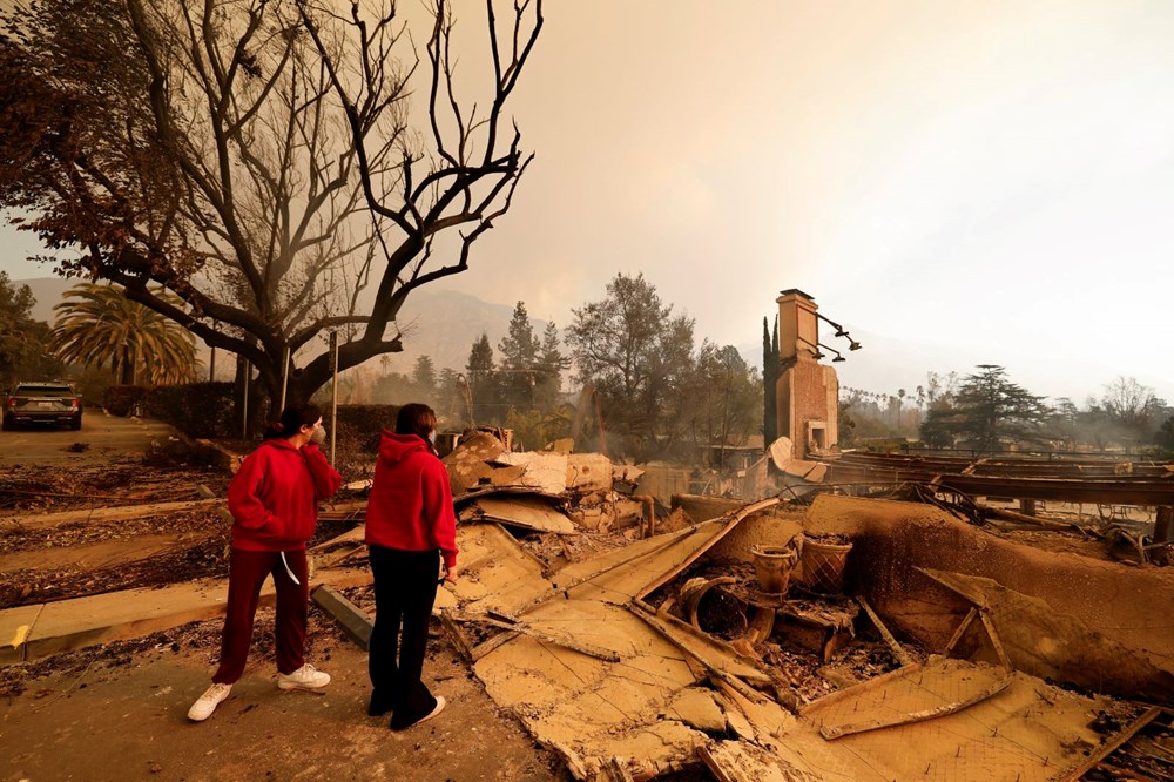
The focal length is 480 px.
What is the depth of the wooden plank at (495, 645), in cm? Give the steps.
Opposite edges: (472, 661), (518, 632)
True span ≈ 43.5 cm
Span in pixels = √((518 − 472)² + (661 − 632)²) = 54 px
Distance from the camera = focal length × true span / span in pixels = 480 × 43.5 / 54 = 386.7 cm
